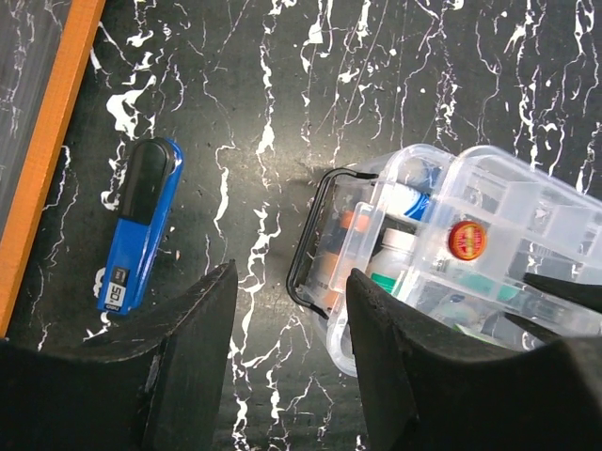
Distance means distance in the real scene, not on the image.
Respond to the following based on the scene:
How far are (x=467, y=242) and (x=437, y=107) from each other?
0.652 ft

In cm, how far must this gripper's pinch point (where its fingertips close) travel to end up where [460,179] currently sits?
13.7

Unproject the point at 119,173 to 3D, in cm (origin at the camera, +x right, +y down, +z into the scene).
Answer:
(-15.2, -4.8, 31.9)

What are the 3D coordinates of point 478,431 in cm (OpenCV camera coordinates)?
(2.4, 2.7, 4.8)

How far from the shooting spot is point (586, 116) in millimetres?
418

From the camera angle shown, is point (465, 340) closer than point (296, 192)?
Yes

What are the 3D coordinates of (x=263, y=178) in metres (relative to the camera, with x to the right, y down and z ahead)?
(-0.029, -0.047, 0.346)

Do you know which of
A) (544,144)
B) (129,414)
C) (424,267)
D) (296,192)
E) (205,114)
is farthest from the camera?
(544,144)

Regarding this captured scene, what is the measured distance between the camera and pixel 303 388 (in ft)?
1.228

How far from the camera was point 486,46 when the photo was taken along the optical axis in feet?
1.258

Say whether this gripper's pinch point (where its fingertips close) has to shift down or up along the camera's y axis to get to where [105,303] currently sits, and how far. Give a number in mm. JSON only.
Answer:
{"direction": "down", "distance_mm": 41}

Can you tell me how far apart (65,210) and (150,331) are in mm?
286

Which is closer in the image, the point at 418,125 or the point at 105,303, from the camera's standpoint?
the point at 105,303

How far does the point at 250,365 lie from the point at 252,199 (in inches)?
6.35

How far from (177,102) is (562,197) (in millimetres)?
307

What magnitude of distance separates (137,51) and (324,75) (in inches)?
6.56

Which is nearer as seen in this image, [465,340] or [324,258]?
[465,340]

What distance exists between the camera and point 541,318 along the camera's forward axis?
0.261 metres

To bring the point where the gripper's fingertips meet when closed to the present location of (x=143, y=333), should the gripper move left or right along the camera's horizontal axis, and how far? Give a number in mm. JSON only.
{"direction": "left", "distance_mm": 31}

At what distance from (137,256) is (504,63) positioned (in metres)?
0.413

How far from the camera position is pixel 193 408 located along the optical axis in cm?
9.1

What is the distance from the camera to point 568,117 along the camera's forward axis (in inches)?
16.26

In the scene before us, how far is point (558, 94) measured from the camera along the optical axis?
0.408 meters

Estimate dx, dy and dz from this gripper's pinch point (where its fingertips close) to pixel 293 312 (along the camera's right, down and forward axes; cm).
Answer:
(0.1, 6.4, 21.5)

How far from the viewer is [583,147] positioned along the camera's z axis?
0.421 meters

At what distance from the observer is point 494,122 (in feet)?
1.291

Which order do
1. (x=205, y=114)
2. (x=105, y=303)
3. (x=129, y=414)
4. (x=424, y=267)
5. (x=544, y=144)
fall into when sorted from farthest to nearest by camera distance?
(x=544, y=144)
(x=205, y=114)
(x=105, y=303)
(x=424, y=267)
(x=129, y=414)
